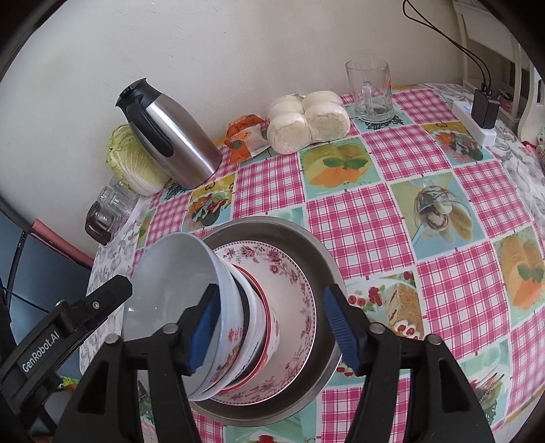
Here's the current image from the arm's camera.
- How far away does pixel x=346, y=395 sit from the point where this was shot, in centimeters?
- 16.1 centimeters
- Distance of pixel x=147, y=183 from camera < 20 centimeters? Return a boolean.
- false
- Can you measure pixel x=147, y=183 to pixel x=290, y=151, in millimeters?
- 360 millimeters
